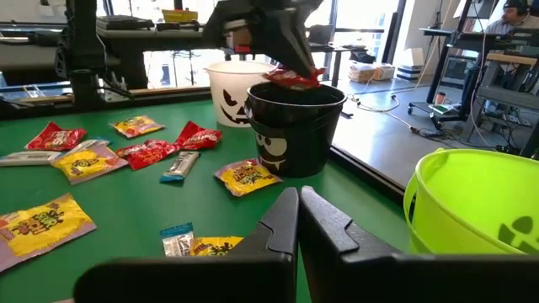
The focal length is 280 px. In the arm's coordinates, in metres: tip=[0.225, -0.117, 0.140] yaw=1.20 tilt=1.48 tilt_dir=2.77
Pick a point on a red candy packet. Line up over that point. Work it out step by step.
Red candy packet: at (290, 77)
Where the gripper would land: below the picture
Offset right in the picture: about 0.009 m
Offset up in the picture: about 0.262 m
Picture right, in the arm's axes = (cos(yaw), sin(yaw)) = (cos(1.20), sin(1.20)) = (0.362, 0.932)
Picture up, in the arm's axes = (-sin(yaw), cos(yaw)) = (-0.932, 0.362)
Move = offset right * picture right + offset up * picture up = 0.009 * (0.362, 0.932) + 0.262 * (-0.932, 0.362) = (-0.241, 0.103) m
Target = tip + move = (0.225, -0.117) + (-0.241, 0.103) = (-0.016, -0.014) m
Length of the move = sqrt((-0.241)^2 + 0.103^2) = 0.262 m
Lined up before moving (within 0.02 m)? 0.262 >= 0.02, so no
